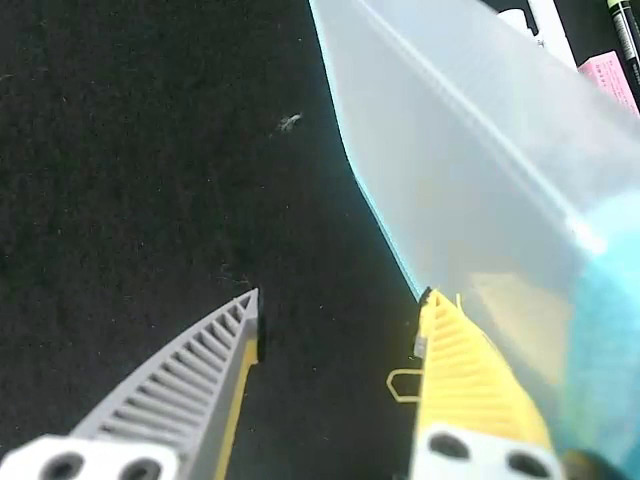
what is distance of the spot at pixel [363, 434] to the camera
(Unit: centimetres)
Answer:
25.3
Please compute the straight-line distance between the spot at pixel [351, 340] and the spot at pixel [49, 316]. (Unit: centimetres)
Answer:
17.6
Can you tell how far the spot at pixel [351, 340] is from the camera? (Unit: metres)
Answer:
0.260
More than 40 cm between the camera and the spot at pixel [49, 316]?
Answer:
no
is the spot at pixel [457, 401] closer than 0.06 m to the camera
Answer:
no
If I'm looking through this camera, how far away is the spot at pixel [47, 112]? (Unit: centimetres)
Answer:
28.2
